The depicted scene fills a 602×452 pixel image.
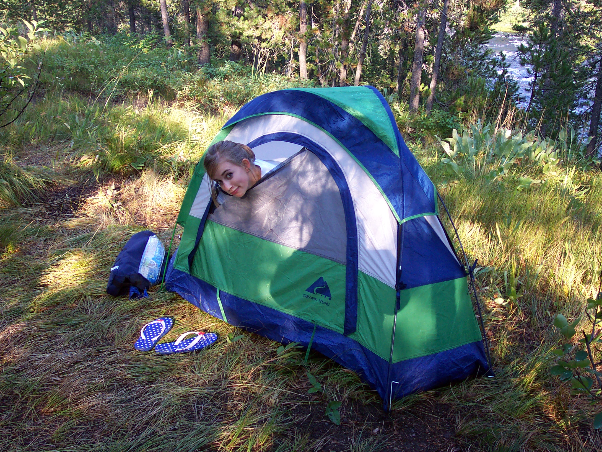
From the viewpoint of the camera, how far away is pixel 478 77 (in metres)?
11.2

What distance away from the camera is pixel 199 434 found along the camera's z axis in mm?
1979

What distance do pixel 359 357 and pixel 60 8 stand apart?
23.8m

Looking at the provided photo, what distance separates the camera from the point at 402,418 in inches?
83.9

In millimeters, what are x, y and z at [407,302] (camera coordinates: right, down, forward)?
(554, 398, 2153)

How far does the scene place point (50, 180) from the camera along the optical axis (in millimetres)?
4193

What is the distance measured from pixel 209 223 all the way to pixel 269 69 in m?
14.9

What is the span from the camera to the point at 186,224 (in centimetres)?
304

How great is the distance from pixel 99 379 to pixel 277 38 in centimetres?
932

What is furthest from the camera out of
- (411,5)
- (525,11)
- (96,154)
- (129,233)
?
(525,11)

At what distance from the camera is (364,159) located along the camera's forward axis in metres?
2.28

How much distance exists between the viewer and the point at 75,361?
7.85 ft

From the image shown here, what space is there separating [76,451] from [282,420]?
36.6 inches

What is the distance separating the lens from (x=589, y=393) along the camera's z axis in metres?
1.69

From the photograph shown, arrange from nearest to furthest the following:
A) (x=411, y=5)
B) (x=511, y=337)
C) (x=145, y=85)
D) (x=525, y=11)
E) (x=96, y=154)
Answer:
(x=511, y=337) < (x=96, y=154) < (x=145, y=85) < (x=411, y=5) < (x=525, y=11)

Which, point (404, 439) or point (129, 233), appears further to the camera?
point (129, 233)

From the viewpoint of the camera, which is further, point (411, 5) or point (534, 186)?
point (411, 5)

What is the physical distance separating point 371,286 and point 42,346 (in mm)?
1957

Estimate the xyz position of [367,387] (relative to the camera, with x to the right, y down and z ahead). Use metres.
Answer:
(0.37, 0.89, 2.30)

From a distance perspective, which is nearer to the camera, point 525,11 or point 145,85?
point 145,85

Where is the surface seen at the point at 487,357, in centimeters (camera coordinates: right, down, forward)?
(109, 76, 241)

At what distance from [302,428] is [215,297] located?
43.4 inches

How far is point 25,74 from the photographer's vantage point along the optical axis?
3779 mm
